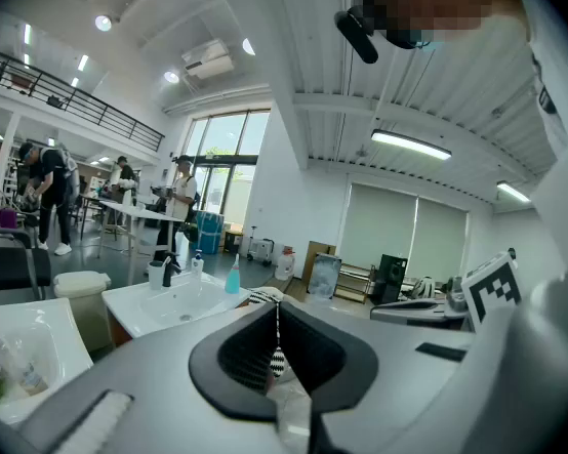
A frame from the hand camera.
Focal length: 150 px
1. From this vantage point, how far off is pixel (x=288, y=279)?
2.84 meters
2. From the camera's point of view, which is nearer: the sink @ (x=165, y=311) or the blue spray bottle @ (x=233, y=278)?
the sink
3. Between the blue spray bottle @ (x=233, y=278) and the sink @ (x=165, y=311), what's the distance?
0.36 meters
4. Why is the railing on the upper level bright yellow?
The railing on the upper level is black, not yellow.
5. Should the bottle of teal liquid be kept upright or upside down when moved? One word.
Upright
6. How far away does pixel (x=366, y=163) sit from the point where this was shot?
3.03 meters
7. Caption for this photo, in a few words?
Gripper's view of a busy workshop
